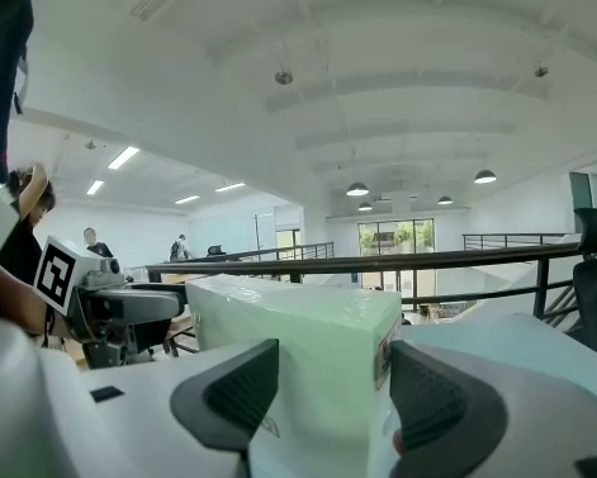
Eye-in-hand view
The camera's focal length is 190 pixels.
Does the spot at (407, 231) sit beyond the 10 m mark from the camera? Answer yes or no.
no
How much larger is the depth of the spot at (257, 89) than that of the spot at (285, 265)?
1.78 m
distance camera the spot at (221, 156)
2.90 m
